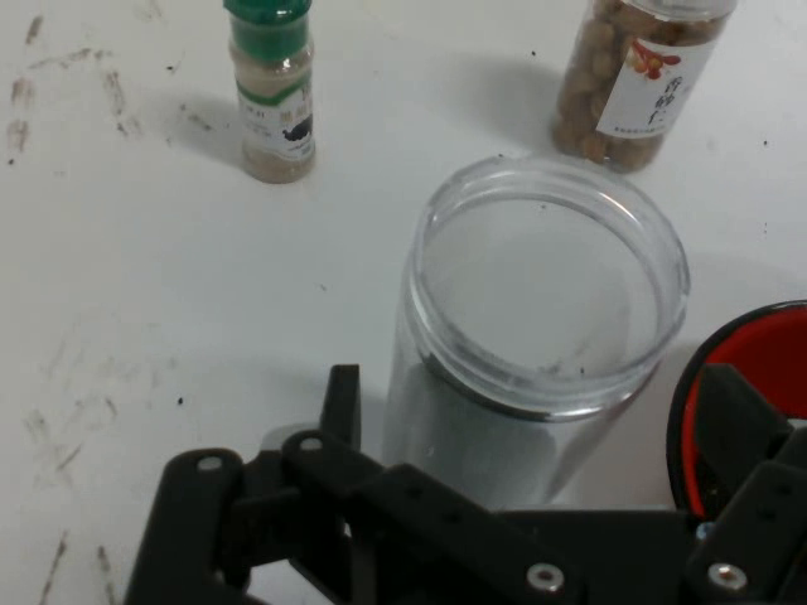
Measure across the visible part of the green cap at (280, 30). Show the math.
Physical size ≈ 3.1 cm
Edges: (232, 30), (307, 30)
Size in pixels = 307 - 232 = 75 px
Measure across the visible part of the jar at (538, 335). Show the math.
Physical size ≈ 6.2 cm
Edges: (403, 275), (647, 384)
Size in pixels = √((647 - 403)² + (384 - 275)²) = 267 px
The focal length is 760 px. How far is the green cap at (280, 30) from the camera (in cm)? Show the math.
Depth = focal length · physical size / size in pixels = 760 · 3.1 / 75 = 31.4 cm
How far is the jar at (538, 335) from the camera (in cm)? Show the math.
Depth = focal length · physical size / size in pixels = 760 · 6.2 / 267 = 17.6 cm
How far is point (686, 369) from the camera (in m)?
0.291
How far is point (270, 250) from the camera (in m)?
0.372
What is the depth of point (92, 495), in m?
0.306
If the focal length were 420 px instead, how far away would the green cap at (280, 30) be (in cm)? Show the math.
Depth = focal length · physical size / size in pixels = 420 · 3.1 / 75 = 17.4 cm
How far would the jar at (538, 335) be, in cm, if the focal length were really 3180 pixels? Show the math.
Depth = focal length · physical size / size in pixels = 3180 · 6.2 / 267 = 73.8 cm
